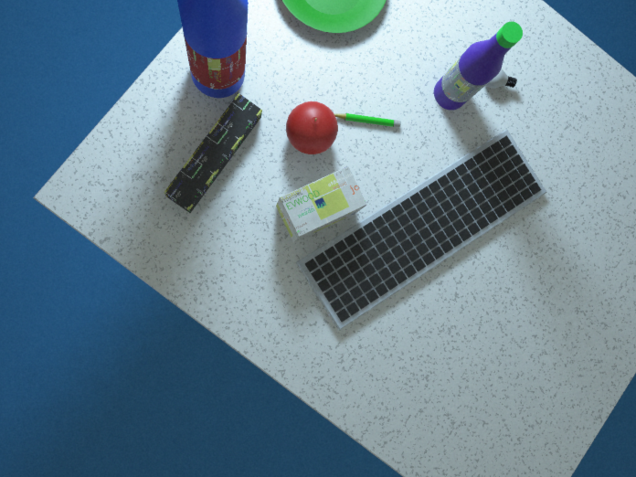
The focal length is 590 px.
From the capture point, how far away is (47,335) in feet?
5.58

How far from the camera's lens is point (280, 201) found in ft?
2.91

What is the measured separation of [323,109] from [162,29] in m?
1.15

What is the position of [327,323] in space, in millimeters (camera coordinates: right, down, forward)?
(16, 137, 950)

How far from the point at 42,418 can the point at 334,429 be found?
2.794 feet

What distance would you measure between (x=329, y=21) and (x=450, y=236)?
16.29 inches

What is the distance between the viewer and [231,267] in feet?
3.08

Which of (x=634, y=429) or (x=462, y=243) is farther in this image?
(x=634, y=429)

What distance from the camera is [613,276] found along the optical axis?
103.0 cm

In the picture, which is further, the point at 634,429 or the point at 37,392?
the point at 634,429

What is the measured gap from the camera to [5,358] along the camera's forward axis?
1.68 m

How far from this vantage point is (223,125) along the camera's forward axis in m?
0.92

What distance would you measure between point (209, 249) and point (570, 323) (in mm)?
625

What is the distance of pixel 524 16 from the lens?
3.489 feet

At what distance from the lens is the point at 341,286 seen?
37.13 inches

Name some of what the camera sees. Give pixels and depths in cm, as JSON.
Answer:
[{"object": "box", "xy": [214, 153], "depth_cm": 91.6}, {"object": "marker", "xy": [369, 120], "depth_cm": 98.8}, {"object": "bottle", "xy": [476, 68], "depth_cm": 87.3}, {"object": "keyboard", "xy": [420, 229], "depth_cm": 97.6}]

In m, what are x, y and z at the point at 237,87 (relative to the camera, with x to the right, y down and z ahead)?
(-0.131, -0.244, 0.956)
